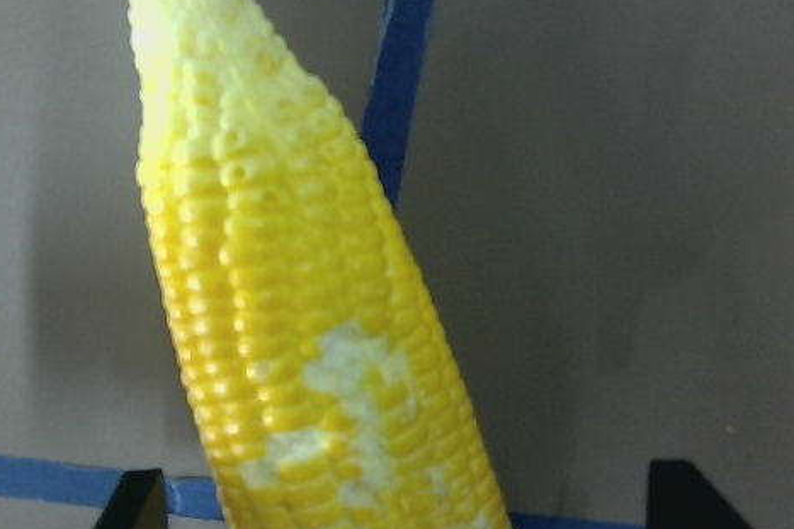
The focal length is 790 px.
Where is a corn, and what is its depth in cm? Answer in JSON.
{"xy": [359, 494], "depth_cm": 13.0}
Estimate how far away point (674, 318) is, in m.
0.177
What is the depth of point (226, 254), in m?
0.125
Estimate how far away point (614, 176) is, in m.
0.169
